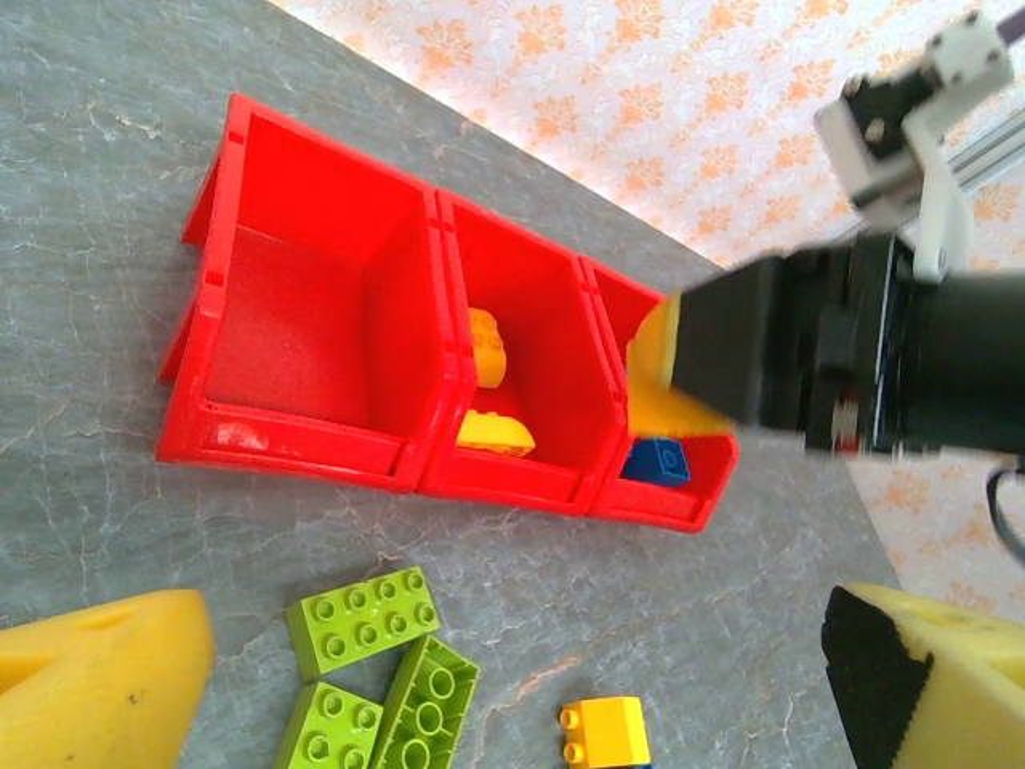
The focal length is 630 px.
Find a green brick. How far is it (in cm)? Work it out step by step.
Position in the image: (340, 625)
Endpoints: (293, 644), (429, 596)
Apparent size = sqrt((429 - 293)^2 + (644 - 596)^2) = 144 px
Real size: about 6.6 cm
Distance = focal length * real size / apparent size = 630 * 6.6 / 144 = 28.9 cm
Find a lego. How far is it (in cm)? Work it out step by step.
Position in the image: (436, 680)
Endpoints: (388, 698), (463, 720)
Apparent size = sqrt((463 - 388)^2 + (720 - 698)^2) = 78 px
Real size: about 3.6 cm
Distance = focal length * real size / apparent size = 630 * 3.6 / 78 = 29.1 cm
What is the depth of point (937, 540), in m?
0.72
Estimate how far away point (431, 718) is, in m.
0.28
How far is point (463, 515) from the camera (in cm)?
37.1
